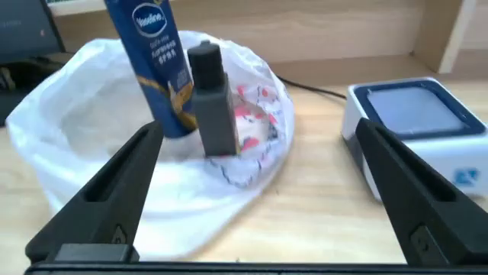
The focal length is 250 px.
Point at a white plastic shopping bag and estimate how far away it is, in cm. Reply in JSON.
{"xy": [91, 137], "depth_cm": 31.2}
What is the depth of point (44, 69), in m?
0.638
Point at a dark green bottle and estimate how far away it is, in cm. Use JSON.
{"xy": [211, 103], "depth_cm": 24.2}
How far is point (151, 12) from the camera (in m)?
0.257
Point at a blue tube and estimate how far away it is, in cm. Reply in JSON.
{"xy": [156, 62], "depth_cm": 26.6}
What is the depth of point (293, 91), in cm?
43.9
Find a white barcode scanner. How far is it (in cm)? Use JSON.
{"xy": [415, 131], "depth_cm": 22.8}
